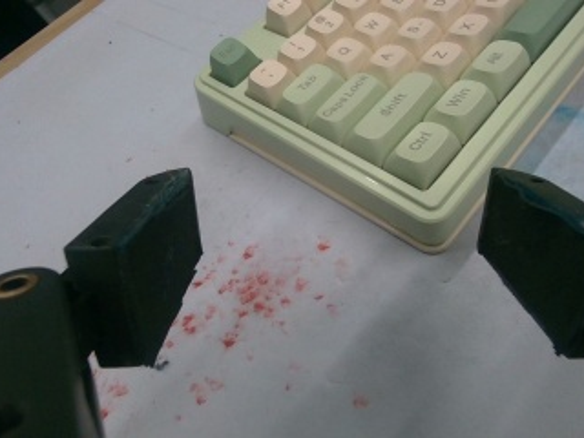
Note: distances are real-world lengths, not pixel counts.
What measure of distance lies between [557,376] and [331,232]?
0.09 m

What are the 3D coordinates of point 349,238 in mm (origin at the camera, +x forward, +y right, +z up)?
(155, 23, -8)

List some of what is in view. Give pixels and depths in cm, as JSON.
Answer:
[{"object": "keyboard", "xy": [407, 101], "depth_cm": 14.2}]

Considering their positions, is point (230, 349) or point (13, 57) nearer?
point (230, 349)

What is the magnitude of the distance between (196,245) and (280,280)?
57 millimetres

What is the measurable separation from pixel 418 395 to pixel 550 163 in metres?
0.10

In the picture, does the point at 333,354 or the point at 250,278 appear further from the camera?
the point at 250,278

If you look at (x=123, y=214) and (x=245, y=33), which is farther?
(x=245, y=33)

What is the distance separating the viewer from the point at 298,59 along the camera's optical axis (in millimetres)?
170

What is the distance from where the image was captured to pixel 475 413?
110mm

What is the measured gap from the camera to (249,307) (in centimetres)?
15.3

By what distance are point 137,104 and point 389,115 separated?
179 millimetres

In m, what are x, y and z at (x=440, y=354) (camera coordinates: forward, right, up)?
(0.121, 0.047, -0.043)

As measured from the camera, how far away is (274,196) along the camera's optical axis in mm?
179

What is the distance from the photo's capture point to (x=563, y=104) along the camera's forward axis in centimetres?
15.4

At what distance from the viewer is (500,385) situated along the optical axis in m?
0.11

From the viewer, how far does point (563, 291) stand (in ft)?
0.25

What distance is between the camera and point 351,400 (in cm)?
12.3
